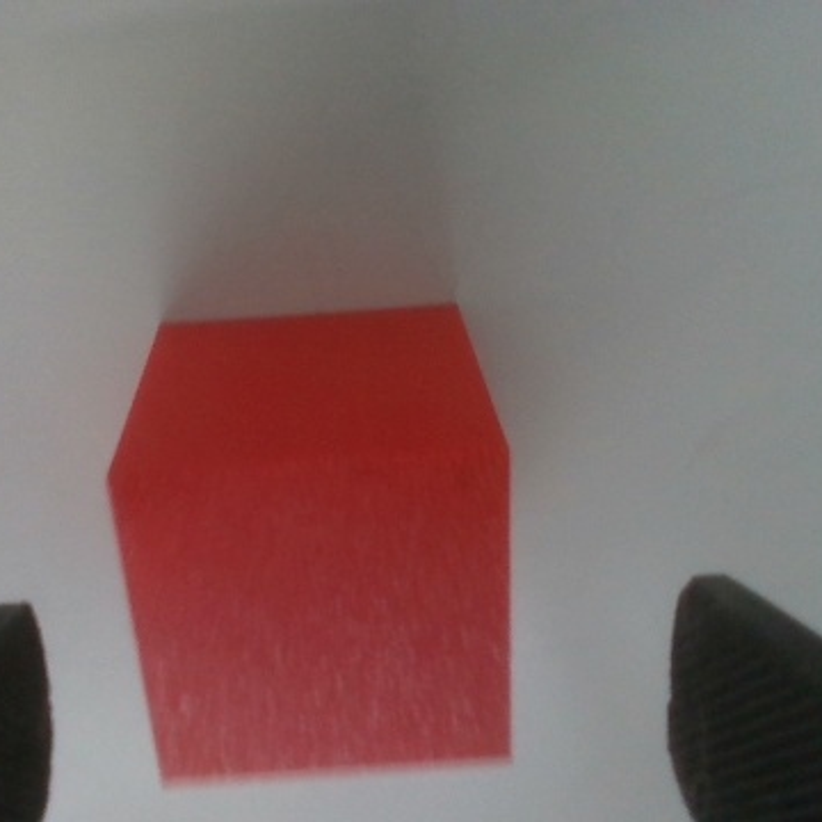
The physical length of the red cube comes to roughly 6.8 centimetres.
The width across the red cube works out to 4.6 centimetres.
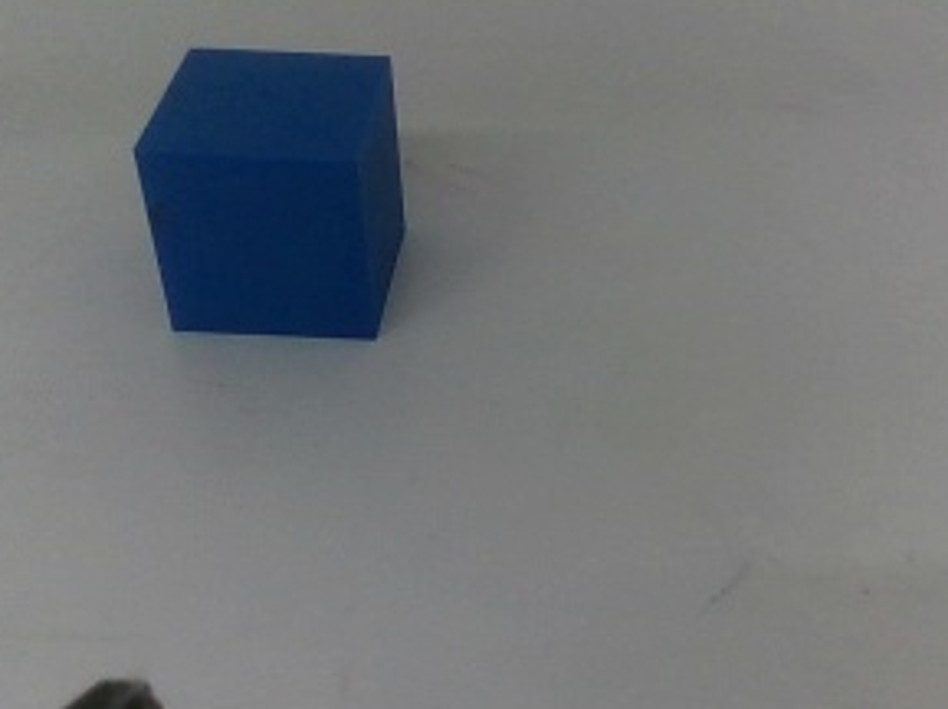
The width across the dark-blue cube works out to 6.7 centimetres.
